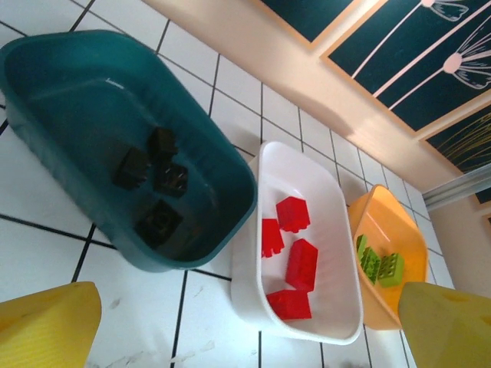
Question: Should a rope on the dark teal tub at pixel [70, 85] be pulled leftwards to centre it in the frame?
Answer: no

Question: Which image direction, left or right, takes a centred tool toward the dark teal tub at pixel [70, 85]?
Answer: left

Question: Which way should the camera pan to bring the white tub at pixel [337, 231] to the centre of the view, right or left?
Answer: right

Question: To set a cup down as far from the white tub at pixel [337, 231] as possible, which side of the image should it go on, left or right?
Answer: left

